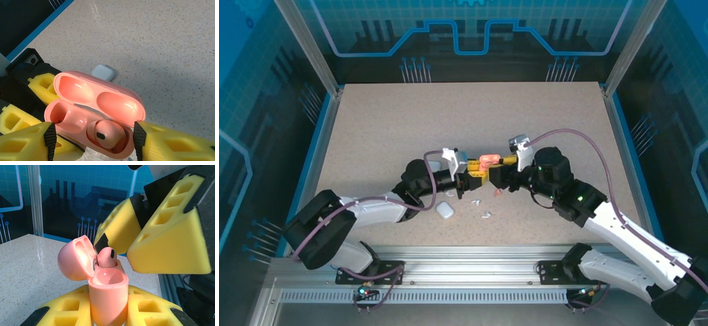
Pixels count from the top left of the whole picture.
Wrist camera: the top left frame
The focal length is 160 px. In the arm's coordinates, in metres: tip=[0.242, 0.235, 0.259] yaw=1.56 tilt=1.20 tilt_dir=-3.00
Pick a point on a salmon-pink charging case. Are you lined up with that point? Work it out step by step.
Salmon-pink charging case: pixel (83, 111)
Spot straight below the gripper: (95, 131)
Error right in the image ≈ -0.008 m
Error up in the image ≈ 0.014 m
Image right, in the arm's axes = (cos(yaw), sin(yaw)) = (cos(1.56), sin(1.56)) = (0.011, 1.000)
Image up, in the arm's axes = (-sin(yaw), cos(yaw)) = (-1.000, 0.011)
Move = error right · image right + error up · image up = -0.008 · (0.011, 1.000) + 0.014 · (-1.000, 0.011) = (-0.014, -0.008) m
Target = tip + move = (0.242, 0.235) + (-0.014, -0.008) = (0.228, 0.227) m
Length of the move = √((-0.014)² + (-0.008)²) = 0.016 m
Lined up (within 0.02 m)? 0.016 < 0.02, so yes
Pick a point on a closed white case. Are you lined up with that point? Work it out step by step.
Closed white case: pixel (104, 72)
Spot straight below the gripper: (95, 131)
Error right in the image ≈ -0.057 m (measured parallel to the ground, though from here the point appears right of the landing spot)
Error up in the image ≈ 0.231 m
Image right, in the arm's axes = (cos(yaw), sin(yaw)) = (cos(1.56), sin(1.56)) = (0.011, 1.000)
Image up, in the arm's axes = (-sin(yaw), cos(yaw)) = (-1.000, 0.011)
Move = error right · image right + error up · image up = -0.057 · (0.011, 1.000) + 0.231 · (-1.000, 0.011) = (-0.232, -0.054) m
Target = tip + move = (0.242, 0.235) + (-0.232, -0.054) = (0.010, 0.181) m
Length of the move = √((-0.232)² + (-0.054)²) = 0.238 m
Lined up (within 0.02 m)? 0.238 ≥ 0.02, so no
